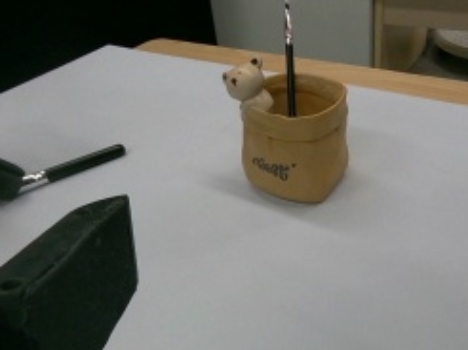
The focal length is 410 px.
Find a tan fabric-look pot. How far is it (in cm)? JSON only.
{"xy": [293, 149], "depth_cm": 28.6}
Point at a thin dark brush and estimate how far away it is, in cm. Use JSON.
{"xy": [288, 59], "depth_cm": 32.0}
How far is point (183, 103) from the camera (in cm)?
48.1
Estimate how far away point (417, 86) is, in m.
0.488
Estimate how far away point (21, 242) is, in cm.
31.9
